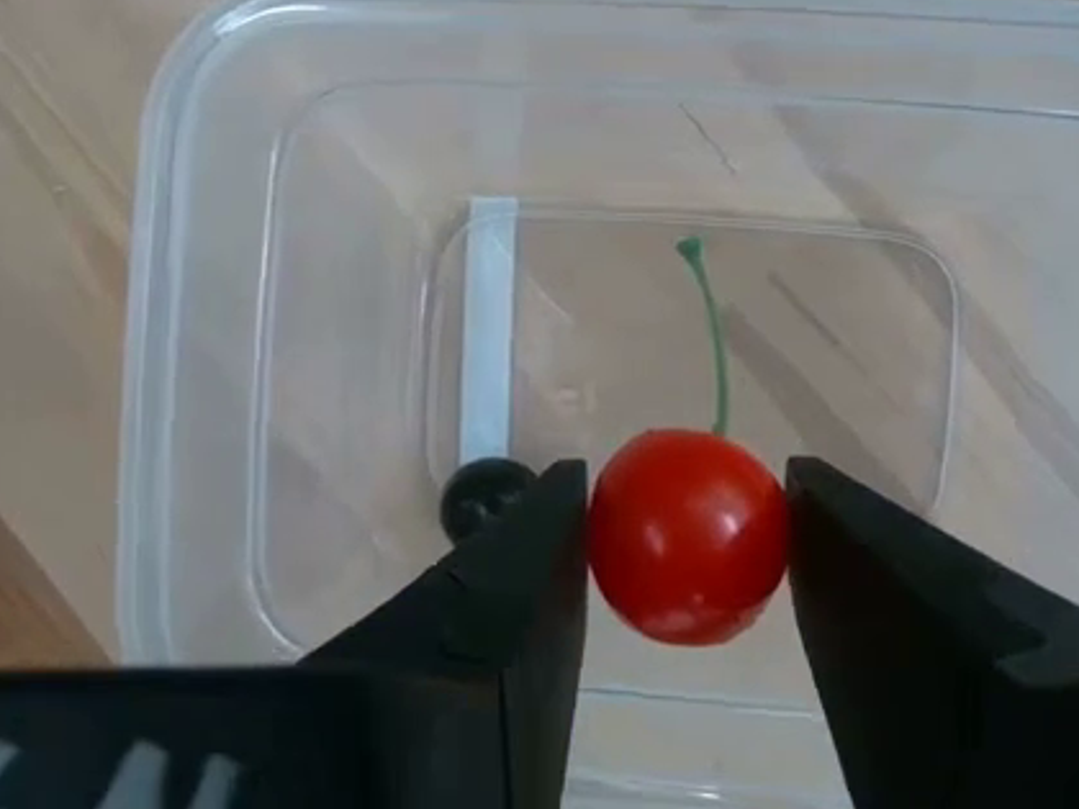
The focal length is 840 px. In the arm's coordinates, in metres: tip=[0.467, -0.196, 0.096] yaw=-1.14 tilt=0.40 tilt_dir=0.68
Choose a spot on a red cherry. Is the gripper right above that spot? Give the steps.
Red cherry: at (684, 525)
Going straight down, the gripper lands at: (698, 494)
Offset right in the image ≈ -0.001 m
Offset up in the image ≈ 0.000 m
Image right, in the arm's axes = (cos(yaw), sin(yaw)) = (cos(-1.14), sin(-1.14)) = (0.418, -0.909)
Image up, in the arm's axes = (-sin(yaw), cos(yaw)) = (0.909, 0.418)
Move = offset right * image right + offset up * image up = -0.001 * (0.418, -0.909) + 0.000 * (0.909, 0.418) = (0.000, 0.001) m
Goal = tip + move = (0.467, -0.196) + (0.000, 0.001) = (0.467, -0.195) m
Distance to move = sqrt(0.000^2 + 0.001^2) = 0.001 m
Lined up (within 0.02 m)? 0.001 < 0.02, so yes
